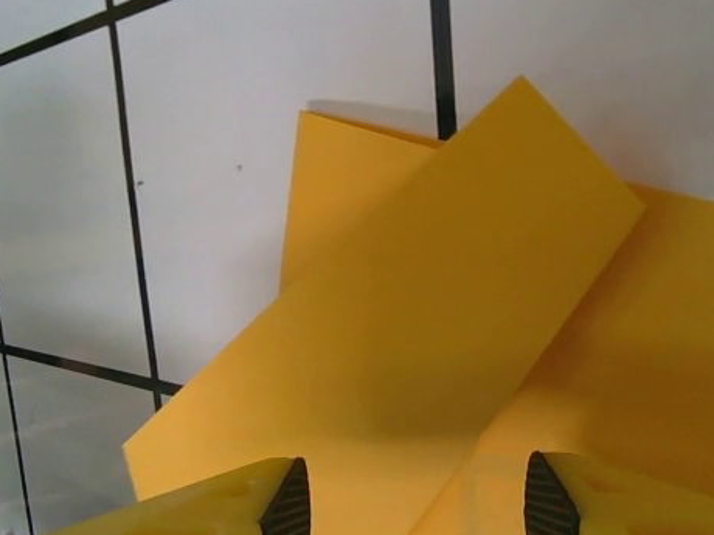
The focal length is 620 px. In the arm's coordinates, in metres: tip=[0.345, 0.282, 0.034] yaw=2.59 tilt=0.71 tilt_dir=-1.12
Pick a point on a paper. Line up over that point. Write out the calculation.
Paper: pixel (452, 301)
Going straight down, the gripper lands at: (465, 455)
Error right in the picture ≈ -0.001 m
Error up in the picture ≈ 0.026 m
Picture right, in the arm's axes = (cos(yaw), sin(yaw)) = (cos(2.59), sin(2.59)) = (-0.852, 0.524)
Picture up, in the arm's axes = (-sin(yaw), cos(yaw)) = (-0.524, -0.852)
Move = error right × picture right + error up × picture up = -0.001 × (-0.852, 0.524) + 0.026 × (-0.524, -0.852) = (-0.013, -0.023) m
New position = tip + move = (0.345, 0.282) + (-0.013, -0.023) = (0.332, 0.259) m
Length of the move = √((-0.013)² + (-0.023)²) = 0.026 m
Lined up before moving (within 0.02 m)? 0.026 ≥ 0.02, so no
